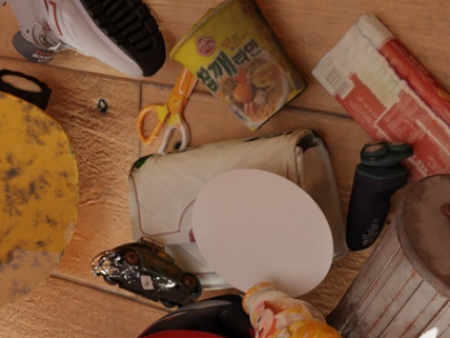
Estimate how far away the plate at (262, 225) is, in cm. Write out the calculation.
Edge pixels: (192, 232), (332, 232)
Real size across the view ≈ 12.5 cm
Apparent size = 332 - 192 = 140 px
Focal length ≈ 960 px
Distance = focal length · real size / apparent size = 960 · 12.5 / 140 = 85.7 cm
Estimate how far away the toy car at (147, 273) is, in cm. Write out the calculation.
Edge pixels: (98, 254), (200, 295)
Real size across the view ≈ 10.6 cm
Apparent size = √((200 - 98)² + (295 - 254)²) = 110 px
Distance = focal length · real size / apparent size = 960 · 10.6 / 110 = 92.5 cm
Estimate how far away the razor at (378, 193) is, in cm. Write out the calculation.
Edge pixels: (385, 141), (365, 249)
Real size across the view ≈ 10.0 cm
Apparent size = √((385 - 365)² + (249 - 141)²) = 110 px
Distance = focal length · real size / apparent size = 960 · 10.0 / 110 = 87.3 cm
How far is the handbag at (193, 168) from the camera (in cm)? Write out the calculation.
Edge pixels: (132, 232), (339, 193)
Real size across the view ≈ 20.6 cm
Apparent size = √((339 - 132)² + (232 - 193)²) = 211 px
Distance = focal length · real size / apparent size = 960 · 20.6 / 211 = 93.7 cm
